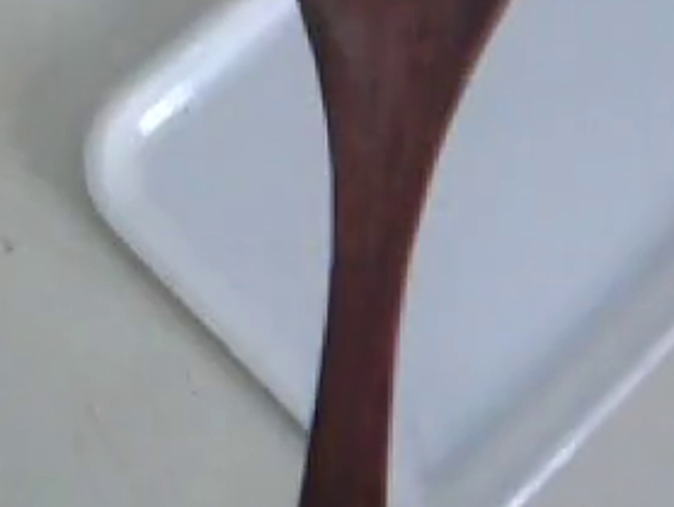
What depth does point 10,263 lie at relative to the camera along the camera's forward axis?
1.237 feet

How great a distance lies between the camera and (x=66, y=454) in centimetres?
37.5

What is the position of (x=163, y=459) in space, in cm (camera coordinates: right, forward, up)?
(-5.6, 38.3, -6.7)

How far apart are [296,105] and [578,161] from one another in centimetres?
10.6

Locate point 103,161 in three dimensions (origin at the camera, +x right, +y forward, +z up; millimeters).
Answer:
(-74, 381, 29)

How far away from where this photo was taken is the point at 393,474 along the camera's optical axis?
0.403 metres

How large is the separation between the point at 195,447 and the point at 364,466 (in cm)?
29.1

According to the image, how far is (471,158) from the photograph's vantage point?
42.3cm

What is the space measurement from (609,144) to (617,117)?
10 millimetres

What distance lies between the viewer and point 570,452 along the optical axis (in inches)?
16.29

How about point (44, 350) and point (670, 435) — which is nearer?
point (44, 350)

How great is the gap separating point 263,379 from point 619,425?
0.133 metres

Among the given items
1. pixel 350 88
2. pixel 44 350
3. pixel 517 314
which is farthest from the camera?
pixel 517 314

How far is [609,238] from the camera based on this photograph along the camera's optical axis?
43.4cm

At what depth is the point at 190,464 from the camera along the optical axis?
1.264 feet

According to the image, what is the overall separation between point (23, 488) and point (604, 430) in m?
0.202

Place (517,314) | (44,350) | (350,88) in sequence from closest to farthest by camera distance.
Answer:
(350,88) < (44,350) < (517,314)

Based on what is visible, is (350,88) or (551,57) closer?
(350,88)

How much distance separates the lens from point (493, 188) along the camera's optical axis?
424 mm

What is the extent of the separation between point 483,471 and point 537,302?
0.063 m

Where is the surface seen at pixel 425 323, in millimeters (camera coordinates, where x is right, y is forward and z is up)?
(31, 412, -24)

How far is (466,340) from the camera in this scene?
0.415 m
